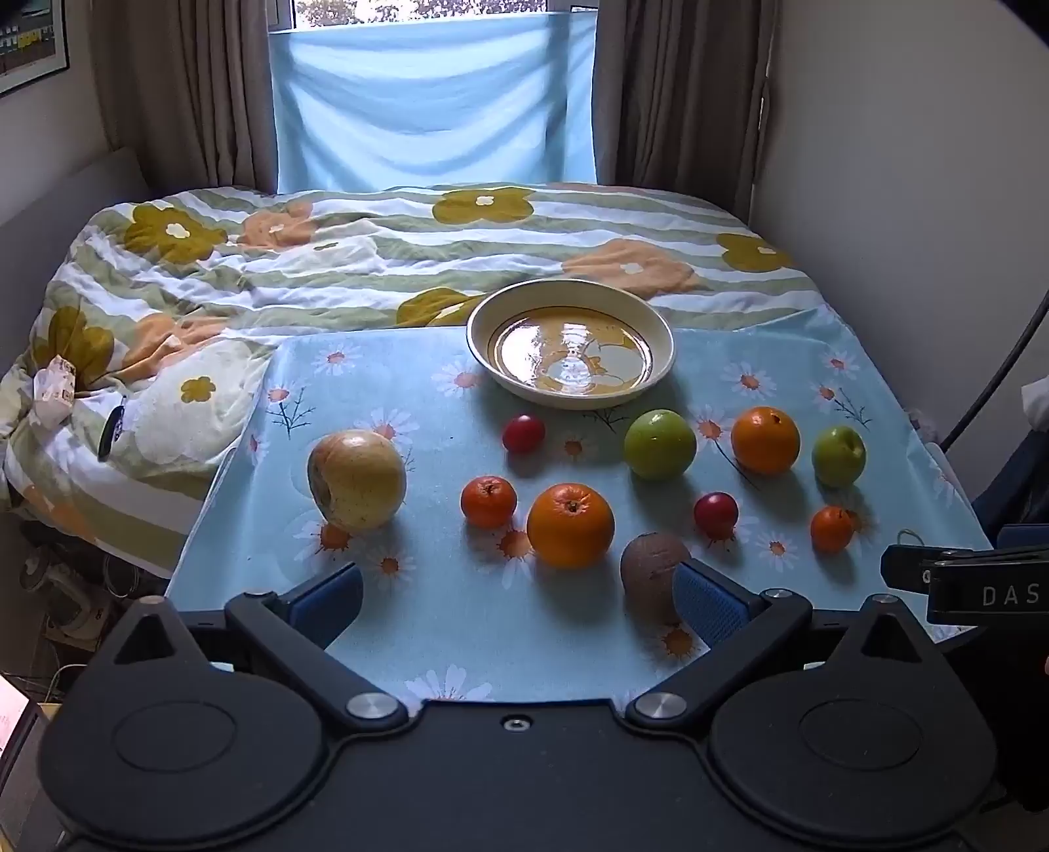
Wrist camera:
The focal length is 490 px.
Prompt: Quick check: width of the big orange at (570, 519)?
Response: 5.6 cm

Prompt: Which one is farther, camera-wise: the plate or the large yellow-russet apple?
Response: The plate

